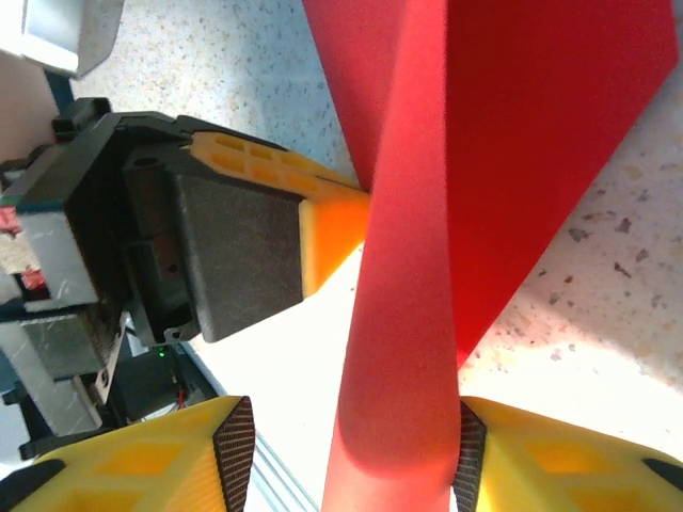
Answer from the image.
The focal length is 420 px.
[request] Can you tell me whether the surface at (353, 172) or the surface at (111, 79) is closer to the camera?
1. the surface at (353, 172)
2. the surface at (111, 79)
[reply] 1. the surface at (353, 172)
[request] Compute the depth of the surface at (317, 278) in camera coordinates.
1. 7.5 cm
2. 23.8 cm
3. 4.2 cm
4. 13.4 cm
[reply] 4. 13.4 cm
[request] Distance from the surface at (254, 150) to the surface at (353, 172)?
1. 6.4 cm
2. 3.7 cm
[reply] 2. 3.7 cm
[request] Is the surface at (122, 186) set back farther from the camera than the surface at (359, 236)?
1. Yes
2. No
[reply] 2. No
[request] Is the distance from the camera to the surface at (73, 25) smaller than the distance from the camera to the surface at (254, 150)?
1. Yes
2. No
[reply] 1. Yes
